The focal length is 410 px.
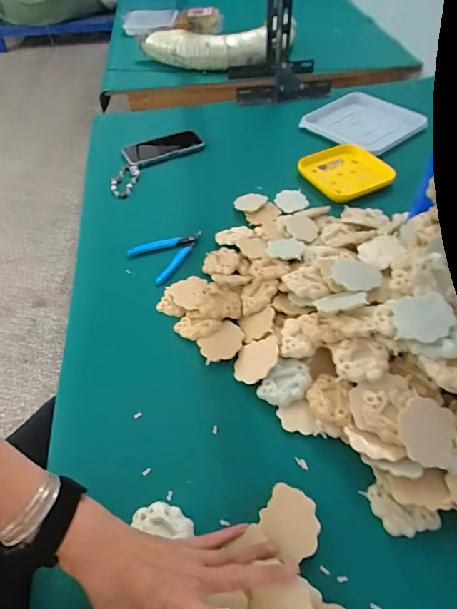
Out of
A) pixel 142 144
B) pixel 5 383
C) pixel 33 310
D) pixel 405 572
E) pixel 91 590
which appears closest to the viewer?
pixel 91 590

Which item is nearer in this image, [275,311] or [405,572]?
[405,572]

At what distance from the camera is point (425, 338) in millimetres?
414

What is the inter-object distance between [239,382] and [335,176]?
19.02 inches

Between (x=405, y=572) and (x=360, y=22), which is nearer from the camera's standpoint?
(x=405, y=572)

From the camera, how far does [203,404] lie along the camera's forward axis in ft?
1.630

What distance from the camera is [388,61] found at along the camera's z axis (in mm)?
1322

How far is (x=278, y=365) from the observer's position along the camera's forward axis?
1.646 ft

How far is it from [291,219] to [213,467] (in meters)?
0.406

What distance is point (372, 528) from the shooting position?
409 mm

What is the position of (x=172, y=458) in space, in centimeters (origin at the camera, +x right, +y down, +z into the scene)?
(-6.3, 17.2, 45.9)

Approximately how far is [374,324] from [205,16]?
4.309 feet

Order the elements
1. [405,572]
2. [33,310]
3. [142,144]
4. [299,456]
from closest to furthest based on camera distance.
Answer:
1. [405,572]
2. [299,456]
3. [142,144]
4. [33,310]

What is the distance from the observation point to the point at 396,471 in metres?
0.405

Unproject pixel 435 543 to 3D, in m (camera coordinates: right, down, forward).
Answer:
(0.198, 0.228, 0.393)

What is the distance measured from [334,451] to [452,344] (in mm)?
168

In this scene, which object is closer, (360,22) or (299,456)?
(299,456)

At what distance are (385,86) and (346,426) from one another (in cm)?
98.8

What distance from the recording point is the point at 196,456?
0.460m

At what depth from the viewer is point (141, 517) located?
16.09 inches

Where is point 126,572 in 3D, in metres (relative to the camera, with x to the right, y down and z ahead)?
(-0.081, 0.214, 0.327)

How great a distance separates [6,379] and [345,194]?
121.8 cm

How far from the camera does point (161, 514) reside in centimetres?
41.1
